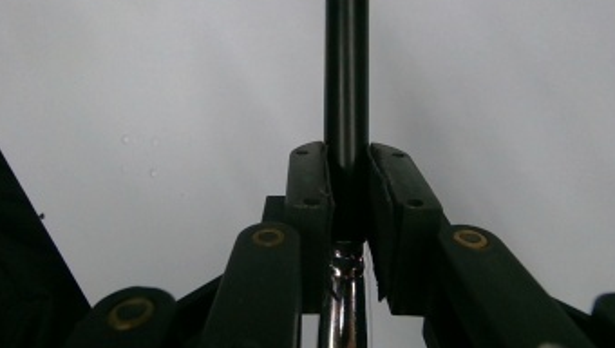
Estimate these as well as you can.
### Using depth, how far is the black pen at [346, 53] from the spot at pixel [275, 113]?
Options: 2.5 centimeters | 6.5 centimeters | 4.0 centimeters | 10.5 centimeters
10.5 centimeters

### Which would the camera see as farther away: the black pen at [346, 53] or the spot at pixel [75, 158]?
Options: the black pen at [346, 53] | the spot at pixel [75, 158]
the spot at pixel [75, 158]

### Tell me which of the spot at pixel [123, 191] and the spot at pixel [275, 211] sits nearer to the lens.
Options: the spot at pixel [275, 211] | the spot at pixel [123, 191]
the spot at pixel [275, 211]

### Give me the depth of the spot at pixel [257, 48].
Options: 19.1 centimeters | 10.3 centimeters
19.1 centimeters

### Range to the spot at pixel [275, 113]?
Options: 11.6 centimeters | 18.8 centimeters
18.8 centimeters

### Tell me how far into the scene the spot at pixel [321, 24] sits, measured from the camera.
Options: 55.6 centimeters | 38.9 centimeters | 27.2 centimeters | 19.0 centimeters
19.0 centimeters

